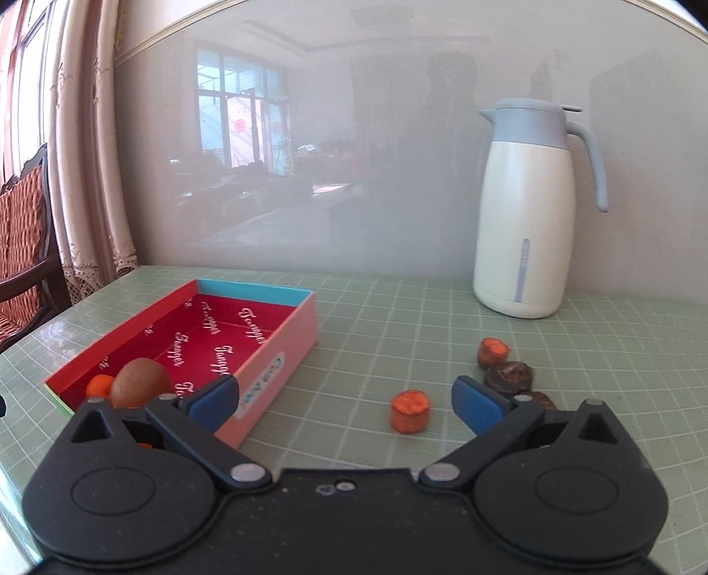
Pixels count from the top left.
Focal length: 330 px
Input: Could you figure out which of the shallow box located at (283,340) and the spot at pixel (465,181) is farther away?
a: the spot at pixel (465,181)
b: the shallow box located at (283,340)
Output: a: the spot at pixel (465,181)
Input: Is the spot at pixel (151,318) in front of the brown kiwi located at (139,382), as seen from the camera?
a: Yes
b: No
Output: b: No
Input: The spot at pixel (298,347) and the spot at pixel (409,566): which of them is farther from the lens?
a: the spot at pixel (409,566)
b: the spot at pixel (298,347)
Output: b: the spot at pixel (298,347)
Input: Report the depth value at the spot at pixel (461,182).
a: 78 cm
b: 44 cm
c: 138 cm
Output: b: 44 cm
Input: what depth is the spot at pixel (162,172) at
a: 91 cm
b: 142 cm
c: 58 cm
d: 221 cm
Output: c: 58 cm
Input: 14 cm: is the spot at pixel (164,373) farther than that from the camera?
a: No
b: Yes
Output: b: Yes
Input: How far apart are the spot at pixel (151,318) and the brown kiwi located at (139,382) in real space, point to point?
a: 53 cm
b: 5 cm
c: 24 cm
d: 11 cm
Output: d: 11 cm
